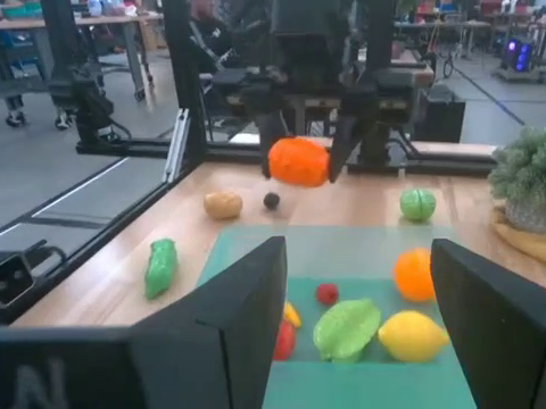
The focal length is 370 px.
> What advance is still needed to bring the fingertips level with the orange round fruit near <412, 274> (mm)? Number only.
232
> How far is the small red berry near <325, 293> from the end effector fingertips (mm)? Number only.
290
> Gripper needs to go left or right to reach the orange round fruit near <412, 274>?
right
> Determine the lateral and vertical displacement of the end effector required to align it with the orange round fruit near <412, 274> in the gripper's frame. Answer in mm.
81 to the right, 148 down
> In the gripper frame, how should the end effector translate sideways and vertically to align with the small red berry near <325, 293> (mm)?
8 to the left, 172 down
